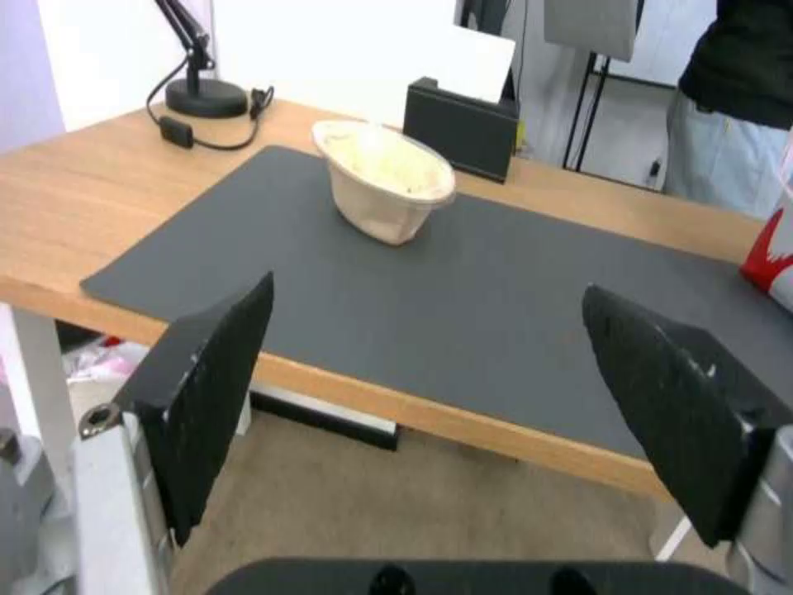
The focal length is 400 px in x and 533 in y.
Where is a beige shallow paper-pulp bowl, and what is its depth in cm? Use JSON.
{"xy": [376, 199], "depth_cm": 44.4}
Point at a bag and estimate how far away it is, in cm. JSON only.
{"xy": [766, 267], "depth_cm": 53.9}
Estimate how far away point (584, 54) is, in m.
2.794
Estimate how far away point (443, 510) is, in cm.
114.9
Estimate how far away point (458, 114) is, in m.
0.703
